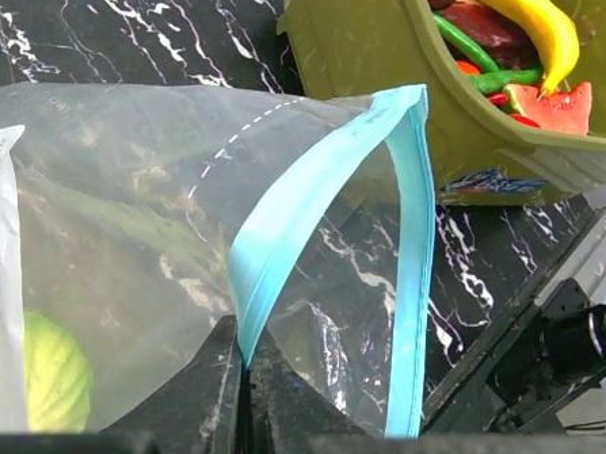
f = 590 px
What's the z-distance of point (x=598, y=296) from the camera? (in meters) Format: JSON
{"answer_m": 0.686}
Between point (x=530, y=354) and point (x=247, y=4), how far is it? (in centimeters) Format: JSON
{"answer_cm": 42.5}
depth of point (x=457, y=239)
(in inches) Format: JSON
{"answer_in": 23.2}
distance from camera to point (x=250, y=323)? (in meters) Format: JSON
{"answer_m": 0.112}
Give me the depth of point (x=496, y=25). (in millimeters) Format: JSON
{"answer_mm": 646}
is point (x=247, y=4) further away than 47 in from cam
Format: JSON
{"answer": false}
